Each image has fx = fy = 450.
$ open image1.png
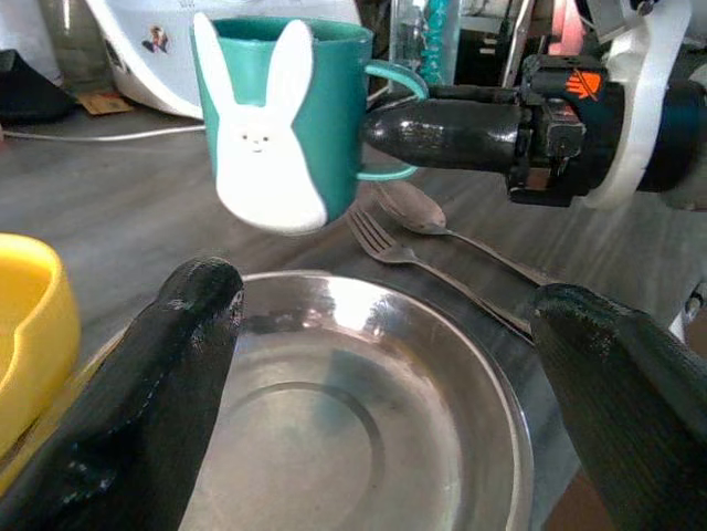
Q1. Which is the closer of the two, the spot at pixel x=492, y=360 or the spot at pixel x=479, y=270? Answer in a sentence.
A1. For the spot at pixel x=492, y=360 versus the spot at pixel x=479, y=270, closer to the camera is the spot at pixel x=492, y=360.

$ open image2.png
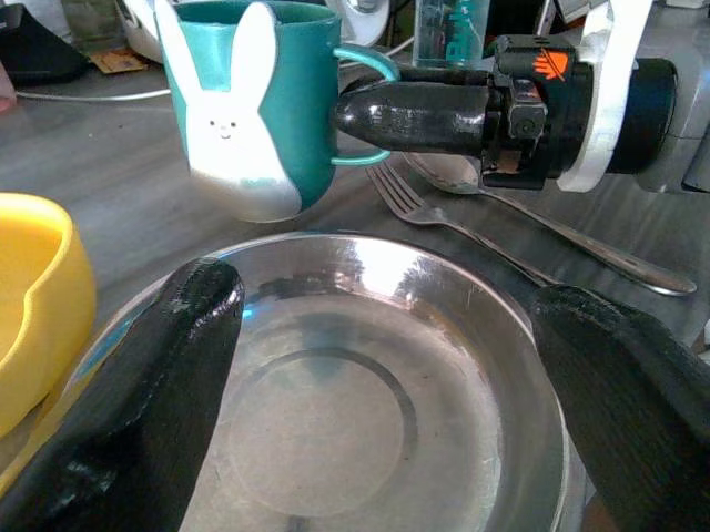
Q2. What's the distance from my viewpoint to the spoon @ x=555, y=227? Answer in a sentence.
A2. The camera sees the spoon @ x=555, y=227 at a depth of 255 millimeters.

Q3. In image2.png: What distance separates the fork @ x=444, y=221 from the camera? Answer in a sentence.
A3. The fork @ x=444, y=221 has a depth from the camera of 260 millimeters.

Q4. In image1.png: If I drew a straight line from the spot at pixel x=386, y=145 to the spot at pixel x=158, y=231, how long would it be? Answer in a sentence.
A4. The 3D distance between the spot at pixel x=386, y=145 and the spot at pixel x=158, y=231 comes to 192 millimeters.

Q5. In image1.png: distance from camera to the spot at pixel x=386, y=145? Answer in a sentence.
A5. The spot at pixel x=386, y=145 has a depth from the camera of 186 millimeters.

